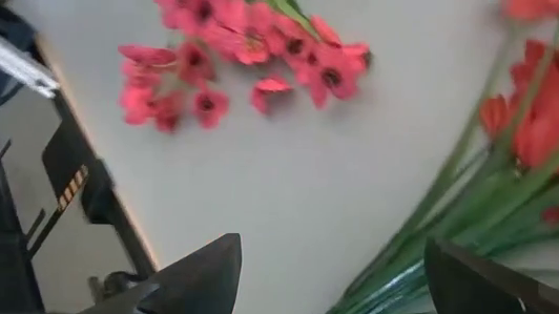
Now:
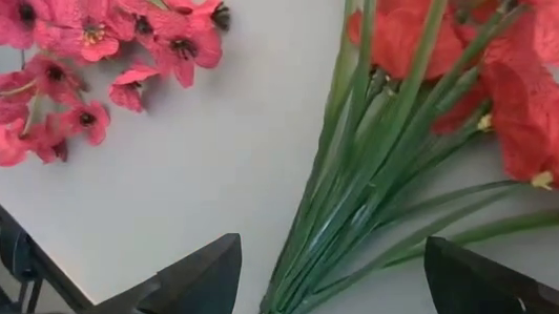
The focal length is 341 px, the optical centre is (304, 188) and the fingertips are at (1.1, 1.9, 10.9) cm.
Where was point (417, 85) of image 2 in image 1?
[546, 176]
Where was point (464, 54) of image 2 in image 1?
out of view
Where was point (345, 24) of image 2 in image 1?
[478, 104]
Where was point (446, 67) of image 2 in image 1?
out of view
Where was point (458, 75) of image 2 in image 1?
out of view
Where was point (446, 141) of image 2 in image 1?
[548, 228]
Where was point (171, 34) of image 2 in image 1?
[325, 64]
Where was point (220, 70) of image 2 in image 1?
[349, 103]
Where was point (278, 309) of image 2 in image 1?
out of view
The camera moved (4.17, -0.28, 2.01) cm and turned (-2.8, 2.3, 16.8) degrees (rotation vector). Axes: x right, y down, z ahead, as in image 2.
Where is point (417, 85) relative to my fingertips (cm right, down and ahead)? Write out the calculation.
In image 1: (546, 176)
Lens distortion: small
Without the rotation = (546, 176) rotated by (2.8, -2.3, -16.8) degrees = (512, 94)
Shift in x = 512 - 417 = 95 px
Pixels from centre = 512 - 304 = 208 px
Depth = (focal length * move right - pixels from centre * move ahead) / shift = (341 * 4.17 - 208 * 2.01) / 95 = (1421.97 - 418.08) / 95 = 1003.89 / 95 = 10.6 cm
Right of the camera = (x - centre x) * depth / focal length = (417 - 304) * 10.6 / 341 = 3.5 cm
Down from the camera = (y - centre y) * depth / focal length = (85 - 188) * 10.6 / 341 = -3.2 cm
From the fingertips = (right, down, depth) - fingertips = (3.5, -3.2, 10.6) - (1.1, 1.9, 10.9) = (2.4, -5.1, -0.3) cm
If I closed now, would that point be between the fingertips? no
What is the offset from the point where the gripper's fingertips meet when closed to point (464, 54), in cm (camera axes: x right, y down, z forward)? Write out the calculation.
In image 1: out of view, so can't triangulate
Depth by eye ~ 9.0 cm
Right of the camera = (x - centre x) * depth / focal length = (464 - 304) * 9.0 / 341 = 4.2 cm
Down from the camera = (y - centre y) * depth / focal length = (54 - 188) * 9.0 / 341 = -3.5 cm
From the fingertips = (right, down, depth) - fingertips = (4.2, -3.5, 9.0) - (1.1, 1.9, 10.9) = (3.1, -5.4, -1.9) cm
If I closed now, would that point be between the fingertips? no
